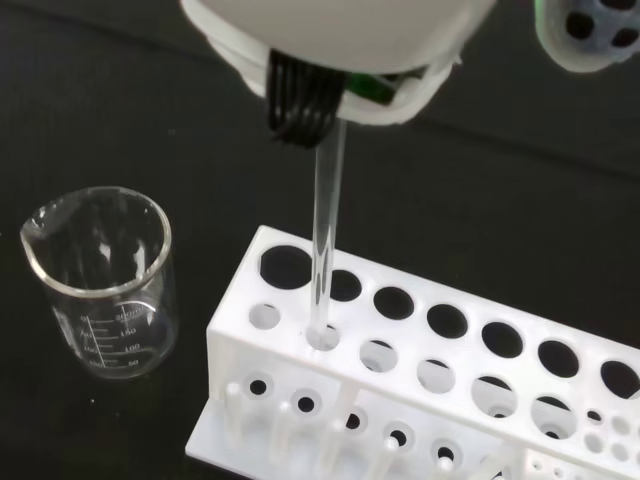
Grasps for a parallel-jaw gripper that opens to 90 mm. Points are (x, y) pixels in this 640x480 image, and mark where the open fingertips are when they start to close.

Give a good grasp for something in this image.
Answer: [[16, 294], [191, 249]]

